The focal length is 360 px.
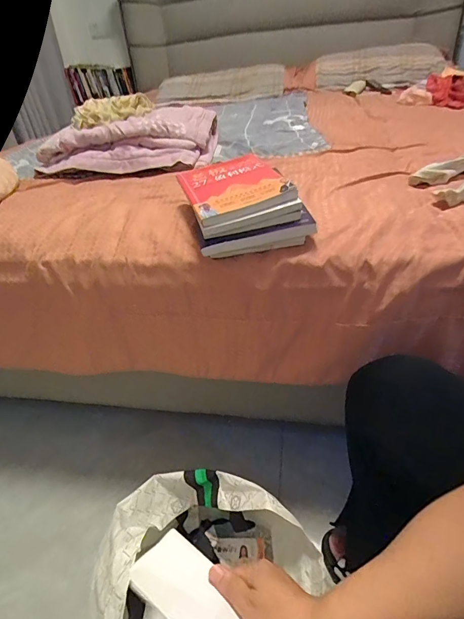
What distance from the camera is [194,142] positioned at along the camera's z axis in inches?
35.70

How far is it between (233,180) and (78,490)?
72.8 centimetres

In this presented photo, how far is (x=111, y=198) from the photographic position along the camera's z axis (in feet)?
2.53

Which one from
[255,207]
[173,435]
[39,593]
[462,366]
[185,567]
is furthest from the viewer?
[173,435]

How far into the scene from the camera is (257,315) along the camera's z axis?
0.57 meters

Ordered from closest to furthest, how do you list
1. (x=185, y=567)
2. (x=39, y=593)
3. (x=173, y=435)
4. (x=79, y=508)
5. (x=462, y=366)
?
(x=185, y=567) < (x=462, y=366) < (x=39, y=593) < (x=79, y=508) < (x=173, y=435)

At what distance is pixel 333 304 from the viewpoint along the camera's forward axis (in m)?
0.53

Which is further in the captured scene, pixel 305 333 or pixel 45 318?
pixel 45 318

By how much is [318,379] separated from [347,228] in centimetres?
25.4

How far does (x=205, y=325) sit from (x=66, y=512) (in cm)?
52.6

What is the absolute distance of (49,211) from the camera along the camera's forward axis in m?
0.73

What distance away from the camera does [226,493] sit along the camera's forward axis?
0.58m

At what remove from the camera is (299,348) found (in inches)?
23.05

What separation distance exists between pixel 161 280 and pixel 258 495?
1.182ft

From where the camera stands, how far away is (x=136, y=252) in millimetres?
586

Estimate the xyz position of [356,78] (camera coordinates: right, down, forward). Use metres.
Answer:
(0.725, -1.341, 2.071)

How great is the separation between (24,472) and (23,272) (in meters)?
0.53

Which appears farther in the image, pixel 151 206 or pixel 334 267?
pixel 151 206

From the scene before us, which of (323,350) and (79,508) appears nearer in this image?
(323,350)

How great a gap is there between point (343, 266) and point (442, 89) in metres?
1.24

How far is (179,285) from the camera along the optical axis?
0.57 meters

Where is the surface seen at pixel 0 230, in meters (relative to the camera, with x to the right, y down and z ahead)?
(-0.425, -0.145, 0.656)

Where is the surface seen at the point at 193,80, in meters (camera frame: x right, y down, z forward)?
(-0.247, -1.459, 2.273)
